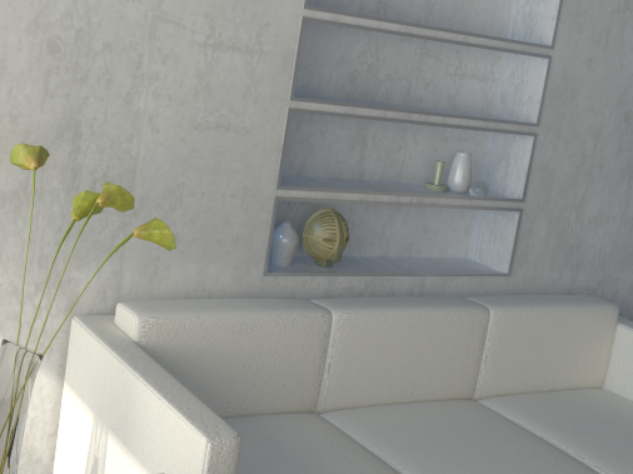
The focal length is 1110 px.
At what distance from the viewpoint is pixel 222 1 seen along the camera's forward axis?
2879 millimetres

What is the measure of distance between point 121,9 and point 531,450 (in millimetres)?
1572

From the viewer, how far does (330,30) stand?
332 cm

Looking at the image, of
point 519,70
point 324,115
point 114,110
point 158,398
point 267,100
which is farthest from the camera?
point 519,70

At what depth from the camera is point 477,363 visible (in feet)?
11.0

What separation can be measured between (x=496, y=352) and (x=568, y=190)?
671 millimetres

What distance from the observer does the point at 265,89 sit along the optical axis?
301 centimetres

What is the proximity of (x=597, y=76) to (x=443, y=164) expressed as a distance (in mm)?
618

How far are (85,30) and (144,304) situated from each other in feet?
2.27

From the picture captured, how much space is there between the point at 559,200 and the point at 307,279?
985 mm

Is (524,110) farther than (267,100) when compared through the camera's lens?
Yes

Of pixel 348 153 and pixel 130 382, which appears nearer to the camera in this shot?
pixel 130 382

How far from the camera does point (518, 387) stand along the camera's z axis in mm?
3466

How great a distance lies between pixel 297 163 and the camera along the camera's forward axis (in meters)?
3.37

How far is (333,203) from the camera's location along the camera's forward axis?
11.4ft

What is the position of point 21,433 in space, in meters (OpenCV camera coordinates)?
(-0.62, 0.41, 2.39)

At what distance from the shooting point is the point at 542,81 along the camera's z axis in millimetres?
3524

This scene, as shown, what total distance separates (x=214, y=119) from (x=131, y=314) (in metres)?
0.57

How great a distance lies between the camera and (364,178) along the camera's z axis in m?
3.51

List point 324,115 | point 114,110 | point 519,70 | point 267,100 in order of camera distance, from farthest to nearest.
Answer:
point 519,70
point 324,115
point 267,100
point 114,110

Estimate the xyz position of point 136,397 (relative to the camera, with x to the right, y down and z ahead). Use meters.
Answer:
(-0.40, 0.35, 2.50)

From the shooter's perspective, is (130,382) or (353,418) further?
(353,418)

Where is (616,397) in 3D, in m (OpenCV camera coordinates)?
(0.97, 0.52, 3.57)
